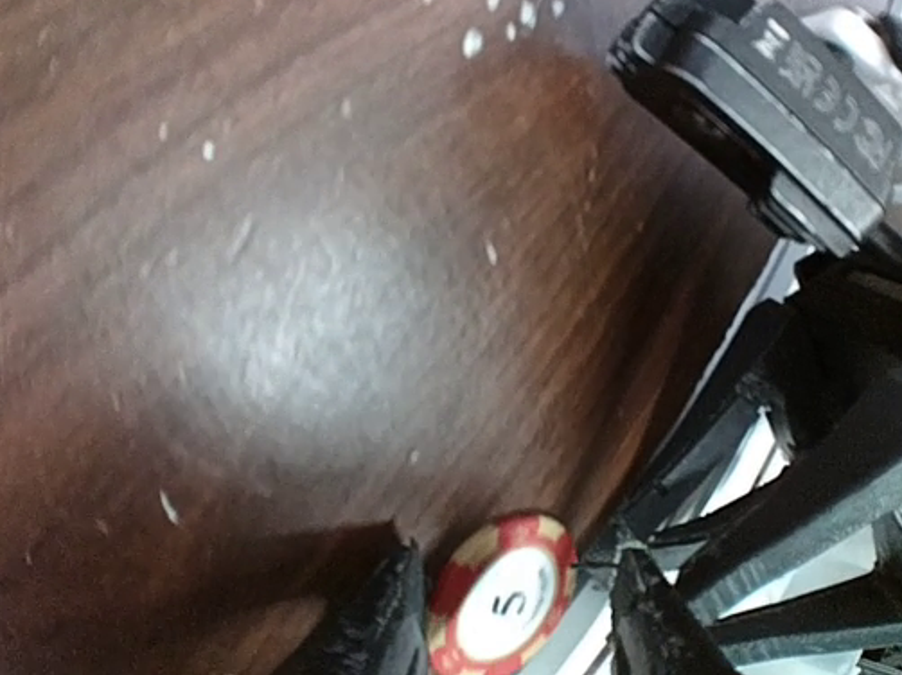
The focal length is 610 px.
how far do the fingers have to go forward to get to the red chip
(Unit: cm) 0.8 centimetres from the fingertips.
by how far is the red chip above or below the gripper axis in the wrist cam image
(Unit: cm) That's 1.5 centimetres down, gripper frame.
